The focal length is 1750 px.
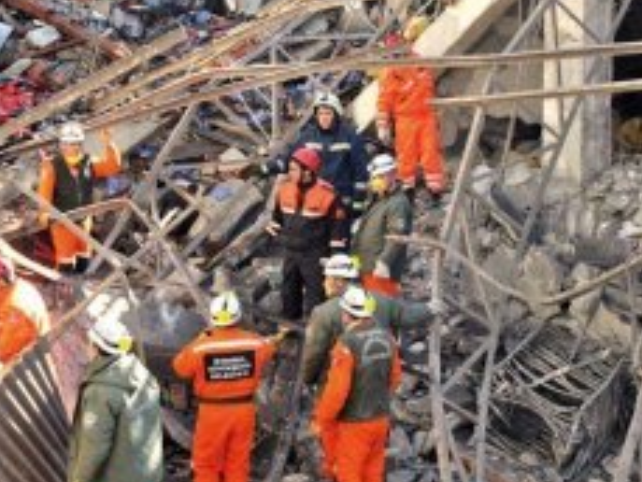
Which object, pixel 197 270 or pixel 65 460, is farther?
pixel 197 270

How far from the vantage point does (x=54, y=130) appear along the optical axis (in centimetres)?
1400

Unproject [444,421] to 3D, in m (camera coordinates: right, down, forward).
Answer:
(0.71, 1.05, 10.26)

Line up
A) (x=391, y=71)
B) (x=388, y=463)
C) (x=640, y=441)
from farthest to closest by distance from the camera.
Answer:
(x=391, y=71), (x=388, y=463), (x=640, y=441)

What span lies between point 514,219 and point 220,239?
7.45ft

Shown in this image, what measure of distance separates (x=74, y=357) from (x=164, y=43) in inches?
91.6

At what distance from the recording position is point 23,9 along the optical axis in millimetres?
17791

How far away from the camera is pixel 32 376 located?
1015 centimetres

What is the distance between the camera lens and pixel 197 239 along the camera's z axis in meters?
13.3

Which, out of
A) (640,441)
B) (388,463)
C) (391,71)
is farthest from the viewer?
(391,71)

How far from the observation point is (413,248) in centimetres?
1330

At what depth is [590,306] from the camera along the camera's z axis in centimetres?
1218

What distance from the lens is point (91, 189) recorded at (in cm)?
1298

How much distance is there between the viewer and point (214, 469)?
10219 mm

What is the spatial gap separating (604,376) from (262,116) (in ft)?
15.8

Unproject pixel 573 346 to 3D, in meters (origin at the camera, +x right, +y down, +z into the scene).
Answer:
(1.75, 0.73, 12.30)

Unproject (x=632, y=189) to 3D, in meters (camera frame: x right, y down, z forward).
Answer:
(2.35, -0.40, 13.36)

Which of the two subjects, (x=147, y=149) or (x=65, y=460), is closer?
(x=65, y=460)

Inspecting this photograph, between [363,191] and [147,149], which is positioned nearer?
[363,191]

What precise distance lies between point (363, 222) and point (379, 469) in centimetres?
223

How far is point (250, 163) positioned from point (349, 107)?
1222 mm

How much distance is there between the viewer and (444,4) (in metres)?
14.4

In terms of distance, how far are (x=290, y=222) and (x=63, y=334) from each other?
200 cm
